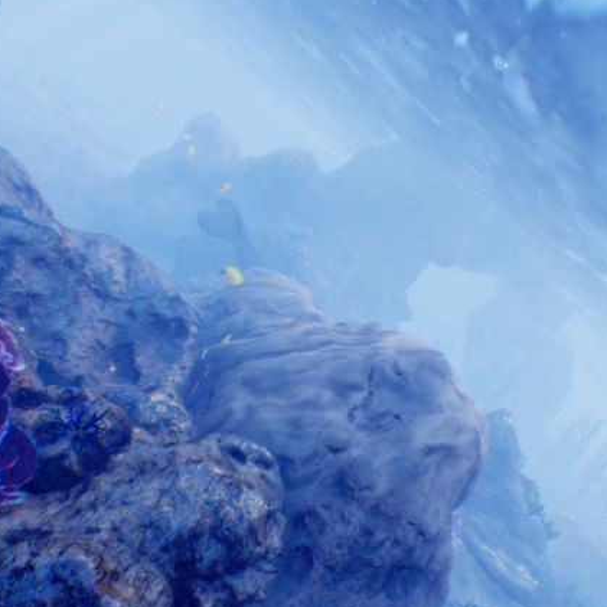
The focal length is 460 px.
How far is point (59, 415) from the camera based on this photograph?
186 inches

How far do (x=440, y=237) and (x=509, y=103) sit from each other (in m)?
16.1

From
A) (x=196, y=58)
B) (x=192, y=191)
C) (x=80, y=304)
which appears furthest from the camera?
(x=196, y=58)

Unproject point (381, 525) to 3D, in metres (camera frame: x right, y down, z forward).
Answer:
(0.99, 2.81, 5.53)

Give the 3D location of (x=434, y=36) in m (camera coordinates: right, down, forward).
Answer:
(4.18, -8.25, 14.65)

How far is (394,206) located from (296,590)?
26113 millimetres

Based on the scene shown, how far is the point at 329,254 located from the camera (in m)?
30.0

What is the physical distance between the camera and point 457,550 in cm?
1262

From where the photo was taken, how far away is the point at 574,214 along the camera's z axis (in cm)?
1869

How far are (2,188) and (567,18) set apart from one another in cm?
1159

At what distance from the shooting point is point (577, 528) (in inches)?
779

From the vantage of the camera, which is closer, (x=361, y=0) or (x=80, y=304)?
(x=80, y=304)

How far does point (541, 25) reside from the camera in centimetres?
1044

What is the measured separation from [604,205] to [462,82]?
22.1ft

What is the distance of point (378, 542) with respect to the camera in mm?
5470

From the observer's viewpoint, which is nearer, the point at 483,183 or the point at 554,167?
the point at 554,167

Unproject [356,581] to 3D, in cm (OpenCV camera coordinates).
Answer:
(68, 349, 547)

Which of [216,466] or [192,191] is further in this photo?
[192,191]

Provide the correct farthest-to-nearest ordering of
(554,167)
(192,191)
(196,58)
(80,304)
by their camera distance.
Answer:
(196,58) → (192,191) → (554,167) → (80,304)

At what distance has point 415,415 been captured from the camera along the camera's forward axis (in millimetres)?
6520

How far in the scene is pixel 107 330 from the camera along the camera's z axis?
8066 mm

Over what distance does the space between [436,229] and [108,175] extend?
20559 mm

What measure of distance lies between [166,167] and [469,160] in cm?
1730
